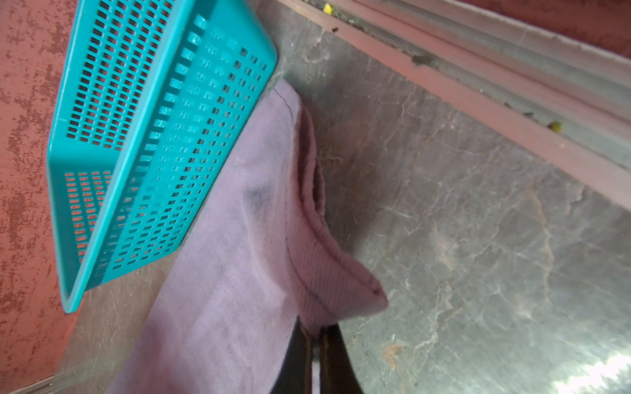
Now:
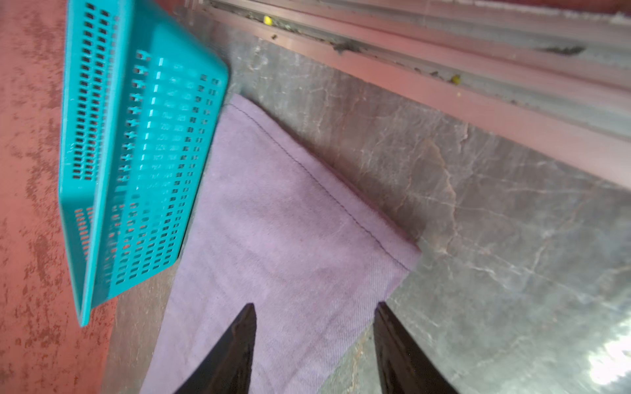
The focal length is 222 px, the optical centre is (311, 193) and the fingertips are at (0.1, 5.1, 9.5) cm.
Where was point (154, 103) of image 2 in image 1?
[198, 79]
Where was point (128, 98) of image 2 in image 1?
[173, 68]
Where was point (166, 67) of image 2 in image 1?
[220, 41]
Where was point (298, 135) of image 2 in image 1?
[358, 147]
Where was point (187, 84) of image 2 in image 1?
[235, 63]
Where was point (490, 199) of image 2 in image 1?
[598, 273]
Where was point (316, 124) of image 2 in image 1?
[383, 141]
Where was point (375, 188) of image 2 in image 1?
[449, 228]
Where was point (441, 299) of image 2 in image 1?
[513, 365]
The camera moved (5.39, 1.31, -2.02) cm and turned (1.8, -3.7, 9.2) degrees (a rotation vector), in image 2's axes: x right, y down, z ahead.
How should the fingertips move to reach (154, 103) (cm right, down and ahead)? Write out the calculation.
Match in image 1: (198, 79)
Lens distortion: small
Corrected for the turn = (198, 79) rotated by (-1.8, 3.7, -9.2) degrees = (202, 108)
Parallax in x = 202 - 154 = 48 px
Pixels from centre = 202 - 311 = -109 px
Depth = (focal length · move right - pixels from centre · move ahead) / parallax = (222 · 5.39 - (-109) · (-2.02)) / 48 = (1196.58 - 220.18) / 48 = 976.4 / 48 = 20.3 cm
Right of the camera ≈ -14.4 cm
Down from the camera ≈ -7.7 cm
Offset = (right, down, depth) - fingertips = (-14.4, -7.7, 20.3) - (0.1, 5.1, 9.5) = (-14.5, -12.8, 10.8) cm
If I closed now, would that point be between the fingertips? no
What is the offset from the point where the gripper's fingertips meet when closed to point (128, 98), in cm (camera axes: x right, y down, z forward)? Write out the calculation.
Match in image 1: (173, 68)
Lens distortion: small
Corrected for the turn = (173, 68) rotated by (-1.8, 3.7, -9.2) degrees = (178, 103)
Parallax in x = 178 - 128 = 50 px
Pixels from centre = 178 - 311 = -133 px
Depth = (focal length · move right - pixels from centre · move ahead) / parallax = (222 · 5.39 - (-133) · (-2.02)) / 50 = (1196.58 - 268.66) / 50 = 927.92 / 50 = 18.6 cm
Right of the camera ≈ -15.5 cm
Down from the camera ≈ -7.5 cm
Offset = (right, down, depth) - fingertips = (-15.5, -7.5, 18.6) - (0.1, 5.1, 9.5) = (-15.6, -12.6, 9.1) cm
If I closed now, would that point be between the fingertips? no
